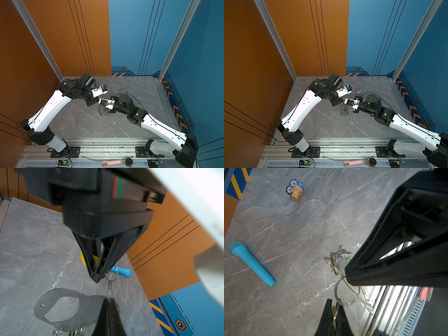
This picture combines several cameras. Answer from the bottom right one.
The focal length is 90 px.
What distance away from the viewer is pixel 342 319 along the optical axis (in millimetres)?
68

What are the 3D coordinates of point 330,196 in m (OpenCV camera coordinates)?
(-0.022, -0.221, 0.395)

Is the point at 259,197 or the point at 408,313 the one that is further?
the point at 259,197

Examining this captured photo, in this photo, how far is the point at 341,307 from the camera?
0.08 m

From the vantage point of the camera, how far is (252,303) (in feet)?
1.35

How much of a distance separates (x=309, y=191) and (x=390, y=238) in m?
0.43

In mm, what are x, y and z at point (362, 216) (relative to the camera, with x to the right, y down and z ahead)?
(109, -137, 384)

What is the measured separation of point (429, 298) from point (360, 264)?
43.9 cm

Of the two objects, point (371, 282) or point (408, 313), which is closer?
point (371, 282)

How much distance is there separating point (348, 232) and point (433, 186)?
13.30 inches

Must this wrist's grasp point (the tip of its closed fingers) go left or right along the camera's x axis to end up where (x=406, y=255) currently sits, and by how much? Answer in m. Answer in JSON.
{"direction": "right", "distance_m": 0.041}

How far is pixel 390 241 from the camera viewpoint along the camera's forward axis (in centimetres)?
8.3

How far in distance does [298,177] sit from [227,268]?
1.671 feet

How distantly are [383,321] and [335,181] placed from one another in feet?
1.85

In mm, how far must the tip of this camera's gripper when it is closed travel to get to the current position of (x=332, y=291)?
310

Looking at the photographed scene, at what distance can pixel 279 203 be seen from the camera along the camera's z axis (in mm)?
412

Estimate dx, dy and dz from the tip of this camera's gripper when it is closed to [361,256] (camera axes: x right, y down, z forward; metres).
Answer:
(0.024, -0.046, -0.017)

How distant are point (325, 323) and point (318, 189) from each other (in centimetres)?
45.3

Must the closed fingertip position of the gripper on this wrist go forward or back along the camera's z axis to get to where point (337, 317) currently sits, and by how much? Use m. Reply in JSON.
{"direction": "back", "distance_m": 0.025}

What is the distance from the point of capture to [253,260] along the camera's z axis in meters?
0.39

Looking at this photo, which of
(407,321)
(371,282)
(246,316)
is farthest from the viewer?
(246,316)

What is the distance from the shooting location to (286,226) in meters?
0.41

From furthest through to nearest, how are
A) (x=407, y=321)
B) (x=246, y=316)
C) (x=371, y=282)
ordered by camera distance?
(x=246, y=316) → (x=407, y=321) → (x=371, y=282)

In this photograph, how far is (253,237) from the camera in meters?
0.42

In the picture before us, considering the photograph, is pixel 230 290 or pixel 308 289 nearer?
pixel 308 289

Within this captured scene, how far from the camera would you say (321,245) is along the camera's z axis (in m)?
0.39

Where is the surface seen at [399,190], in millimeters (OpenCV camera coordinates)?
(48, -43, 71)
